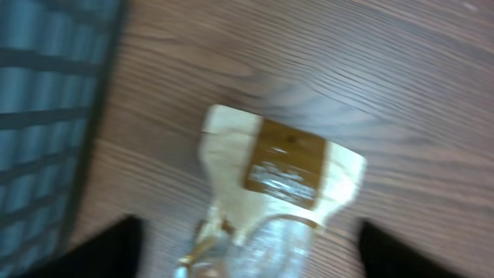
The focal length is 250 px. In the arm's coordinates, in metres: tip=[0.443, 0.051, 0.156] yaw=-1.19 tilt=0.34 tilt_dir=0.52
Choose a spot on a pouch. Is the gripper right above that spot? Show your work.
Pouch: pixel (282, 166)
Spot straight below the gripper: (253, 163)
Offset right in the image ≈ 0.025 m
Offset up in the image ≈ -0.002 m
Image right, in the arm's axes = (cos(yaw), sin(yaw)) = (cos(-1.19), sin(-1.19)) = (0.372, -0.928)
Image up, in the arm's axes = (-sin(yaw), cos(yaw)) = (0.928, 0.372)
Move = offset right × image right + offset up × image up = 0.025 × (0.372, -0.928) + (-0.002) × (0.928, 0.372) = (0.007, -0.024) m
Target = tip + move = (0.443, 0.051) + (0.007, -0.024) = (0.450, 0.027) m
Distance to move = √(0.007² + (-0.024)²) = 0.025 m
Lined up (within 0.02 m)? 0.025 ≥ 0.02, so no
